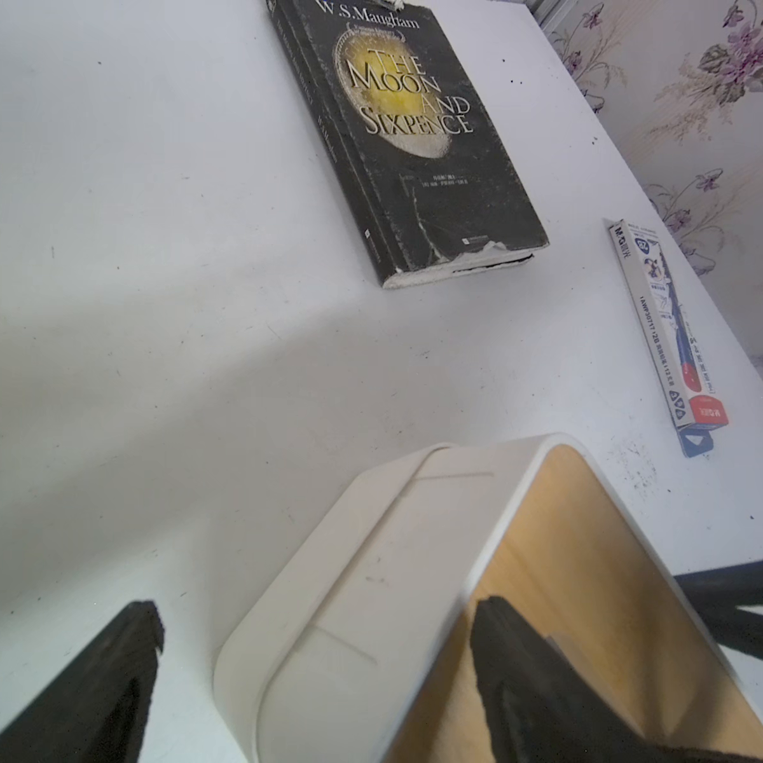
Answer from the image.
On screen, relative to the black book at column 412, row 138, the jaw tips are lower.
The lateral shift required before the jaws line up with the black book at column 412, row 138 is 64 mm to the right.
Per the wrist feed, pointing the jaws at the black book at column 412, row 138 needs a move up.
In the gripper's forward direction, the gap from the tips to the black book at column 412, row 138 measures 272 mm.
